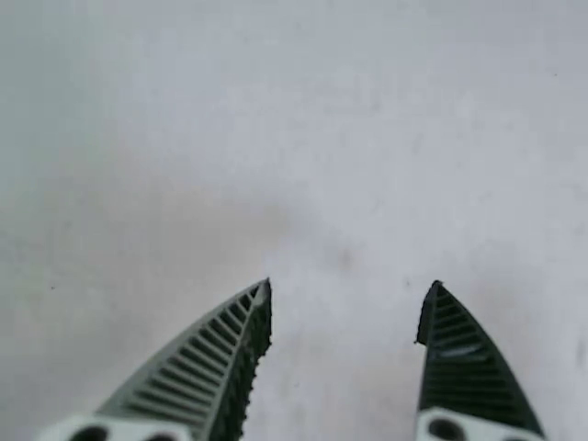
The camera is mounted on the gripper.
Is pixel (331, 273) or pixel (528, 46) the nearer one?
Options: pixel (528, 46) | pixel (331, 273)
pixel (331, 273)
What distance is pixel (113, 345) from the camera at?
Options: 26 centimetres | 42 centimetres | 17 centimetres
17 centimetres
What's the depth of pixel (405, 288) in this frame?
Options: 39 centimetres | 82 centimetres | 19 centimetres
19 centimetres
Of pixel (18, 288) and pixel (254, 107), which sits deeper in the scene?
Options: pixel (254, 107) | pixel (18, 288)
pixel (254, 107)
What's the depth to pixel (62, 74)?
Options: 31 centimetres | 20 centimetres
20 centimetres
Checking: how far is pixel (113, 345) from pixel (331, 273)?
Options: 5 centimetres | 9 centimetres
9 centimetres
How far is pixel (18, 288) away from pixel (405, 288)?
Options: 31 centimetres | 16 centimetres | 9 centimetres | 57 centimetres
16 centimetres
